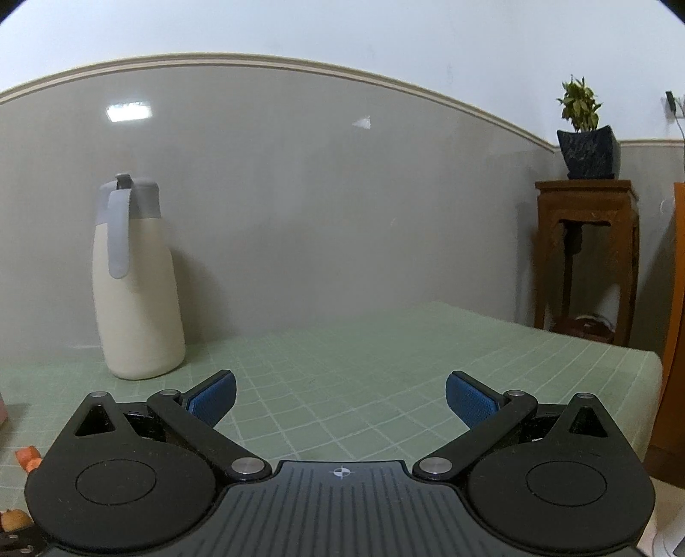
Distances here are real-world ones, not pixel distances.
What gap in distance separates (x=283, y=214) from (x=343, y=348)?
0.273 metres

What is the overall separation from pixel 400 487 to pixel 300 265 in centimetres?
56.4

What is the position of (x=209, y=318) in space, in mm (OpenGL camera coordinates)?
(-232, -40, -533)

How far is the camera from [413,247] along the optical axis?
716mm

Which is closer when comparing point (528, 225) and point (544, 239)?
point (544, 239)

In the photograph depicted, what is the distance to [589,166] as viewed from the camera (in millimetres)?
676

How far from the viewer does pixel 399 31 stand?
0.644m

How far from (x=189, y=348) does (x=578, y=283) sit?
1.303 meters

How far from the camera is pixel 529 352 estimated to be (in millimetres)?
399

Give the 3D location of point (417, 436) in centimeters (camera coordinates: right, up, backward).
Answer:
(6.5, -11.9, -25.0)

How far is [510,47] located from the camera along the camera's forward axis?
2.841 feet

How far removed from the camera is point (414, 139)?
686 millimetres

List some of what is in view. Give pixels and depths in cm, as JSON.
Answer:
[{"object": "plant", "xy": [581, 107], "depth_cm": 65.2}]

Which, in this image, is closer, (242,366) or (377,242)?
(242,366)

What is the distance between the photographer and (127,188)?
1.062 feet

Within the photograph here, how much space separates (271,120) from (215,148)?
0.122 metres

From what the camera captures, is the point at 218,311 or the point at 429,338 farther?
the point at 218,311

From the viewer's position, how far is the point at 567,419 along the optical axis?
64mm
